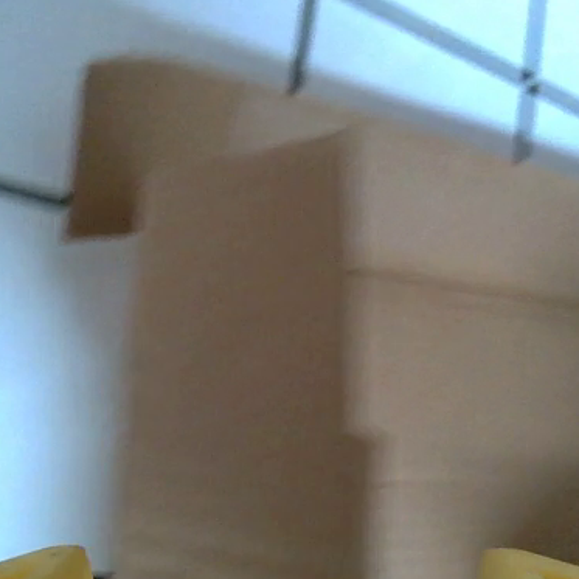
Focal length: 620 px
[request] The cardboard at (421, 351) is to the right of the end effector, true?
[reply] yep
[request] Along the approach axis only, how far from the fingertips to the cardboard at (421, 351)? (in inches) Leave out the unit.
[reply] 5.0
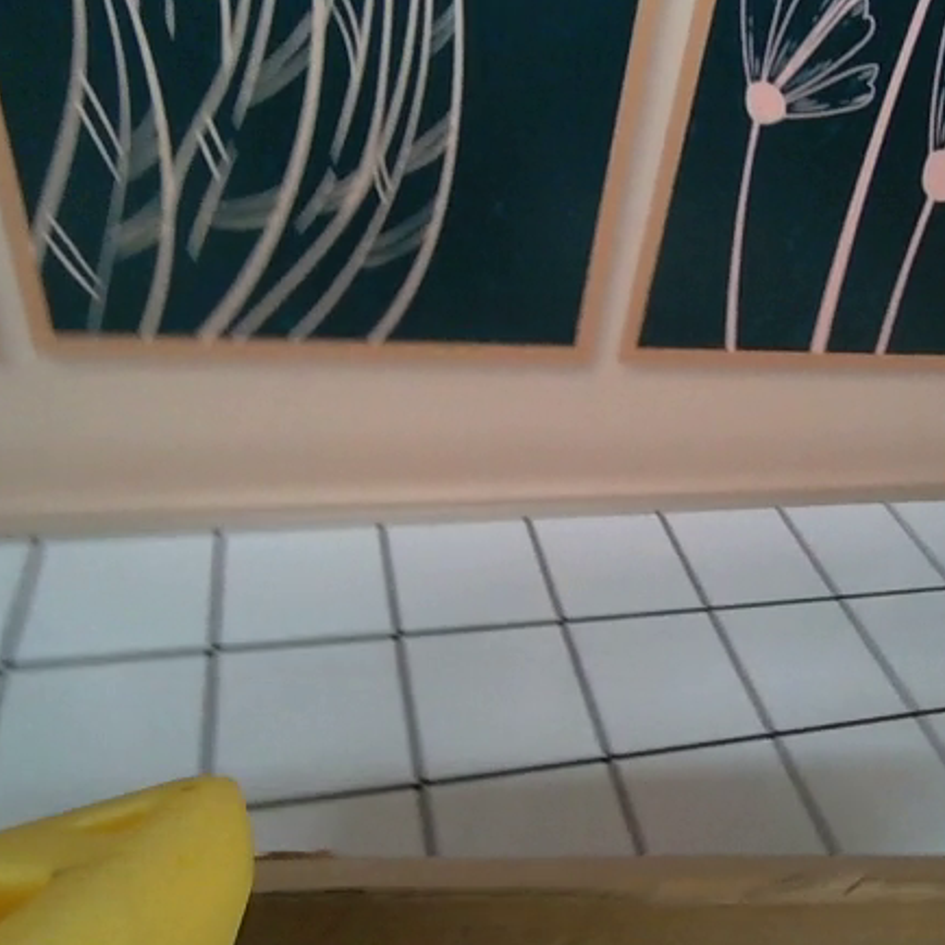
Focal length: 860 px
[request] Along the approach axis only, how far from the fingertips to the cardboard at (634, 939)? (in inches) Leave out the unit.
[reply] 3.0
